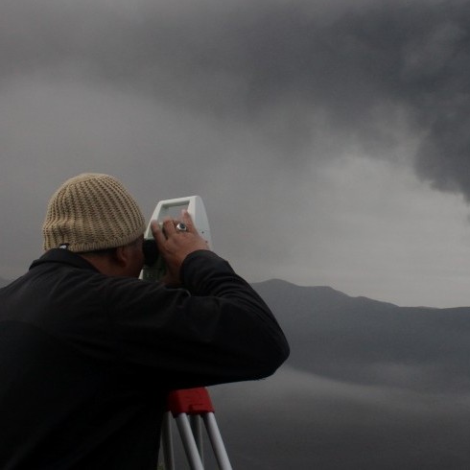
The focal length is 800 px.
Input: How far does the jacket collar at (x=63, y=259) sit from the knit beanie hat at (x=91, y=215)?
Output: 0.12 metres
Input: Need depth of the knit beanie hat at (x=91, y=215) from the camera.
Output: 1.74 metres
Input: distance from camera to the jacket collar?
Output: 1.69 metres
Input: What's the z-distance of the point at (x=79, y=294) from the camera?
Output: 1.57 metres
